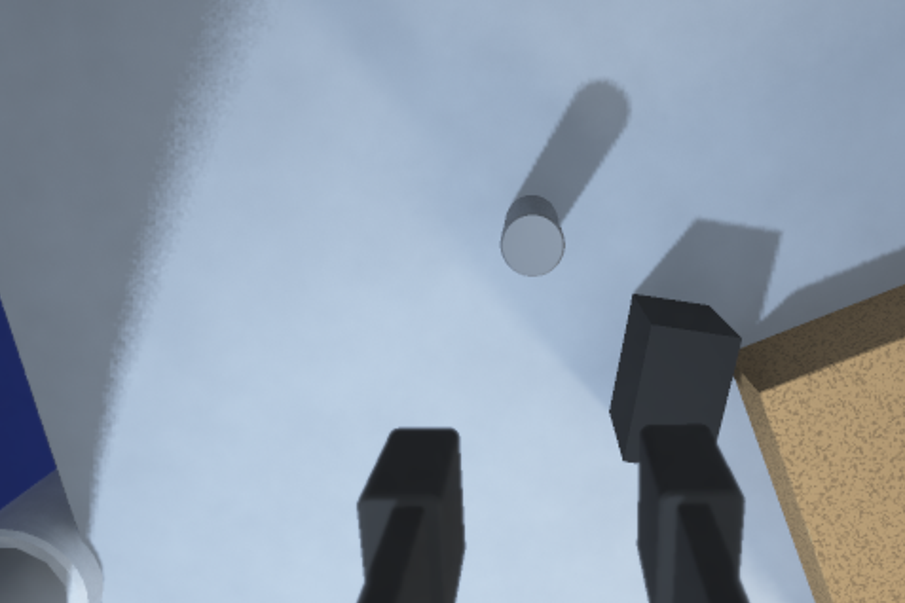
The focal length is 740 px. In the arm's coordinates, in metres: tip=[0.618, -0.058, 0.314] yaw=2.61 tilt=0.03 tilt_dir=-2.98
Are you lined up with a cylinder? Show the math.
Cylinder: pixel (532, 237)
Going straight down, the gripper lands at: (535, 250)
Offset right in the image ≈ -0.001 m
Offset up in the image ≈ 0.006 m
Image right, in the arm's axes = (cos(yaw), sin(yaw)) = (cos(2.61), sin(2.61)) = (-0.862, 0.507)
Image up, in the arm's axes = (-sin(yaw), cos(yaw)) = (-0.507, -0.862)
Move = offset right × image right + offset up × image up = -0.001 × (-0.862, 0.507) + 0.006 × (-0.507, -0.862) = (-0.002, -0.006) m
Goal = tip + move = (0.618, -0.058) + (-0.002, -0.006) = (0.616, -0.064) m
Distance to move = √((-0.002)² + (-0.006)²) = 0.006 m
Lined up (within 0.02 m)? 0.006 < 0.02, so yes
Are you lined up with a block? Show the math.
Block: pixel (672, 368)
Going straight down, the gripper lands at: (535, 250)
Offset right in the image ≈ 0.067 m
Offset up in the image ≈ -0.063 m
Image right, in the arm's axes = (cos(yaw), sin(yaw)) = (cos(2.61), sin(2.61)) = (-0.862, 0.507)
Image up, in the arm's axes = (-sin(yaw), cos(yaw)) = (-0.507, -0.862)
Move = offset right × image right + offset up × image up = 0.067 × (-0.862, 0.507) + (-0.063) × (-0.507, -0.862) = (-0.026, 0.088) m
Goal = tip + move = (0.618, -0.058) + (-0.026, 0.088) = (0.592, 0.030) m
Distance to move = √((-0.026)² + 0.088²) = 0.092 m
Lined up (within 0.02 m)? 0.092 ≥ 0.02, so no
